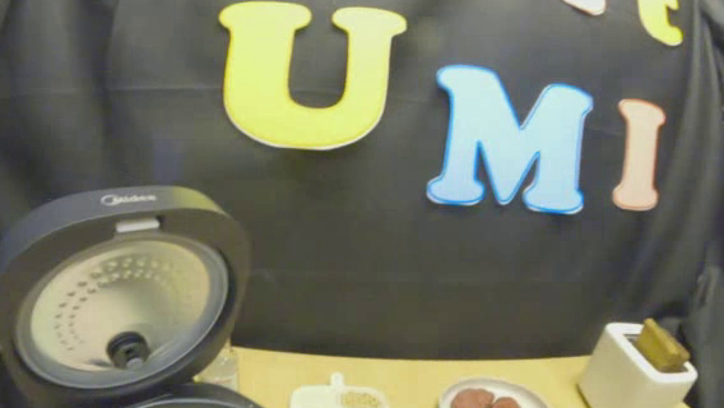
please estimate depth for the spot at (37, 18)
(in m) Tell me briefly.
In camera coordinates, the spot at (37, 18) has a depth of 0.605 m.
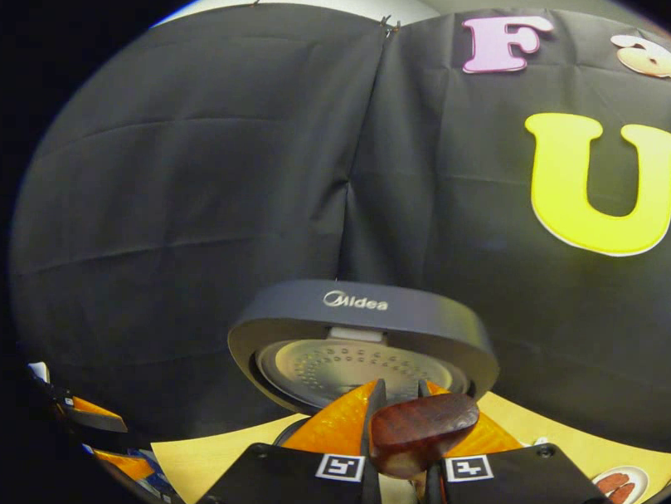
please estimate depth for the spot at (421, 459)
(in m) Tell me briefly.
In camera coordinates, the spot at (421, 459) has a depth of 0.053 m.
